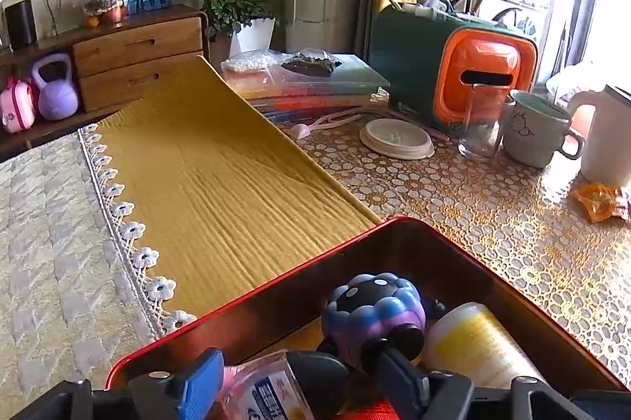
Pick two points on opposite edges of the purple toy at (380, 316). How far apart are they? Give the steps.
Real size ≈ 4.8 cm
Opposite edges: (322, 328), (423, 309)
Size in the image = √((423 − 322)² + (328 − 309)²) = 103 px
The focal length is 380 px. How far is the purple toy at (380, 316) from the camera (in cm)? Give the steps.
Distance = focal length × real size / size in the image = 380 × 4.8 / 103 = 17.7 cm
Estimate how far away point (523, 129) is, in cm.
37.0
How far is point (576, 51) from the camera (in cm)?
185.6
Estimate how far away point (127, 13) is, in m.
1.257
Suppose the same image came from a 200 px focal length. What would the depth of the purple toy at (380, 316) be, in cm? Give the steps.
Distance = focal length × real size / size in the image = 200 × 4.8 / 103 = 9.3 cm
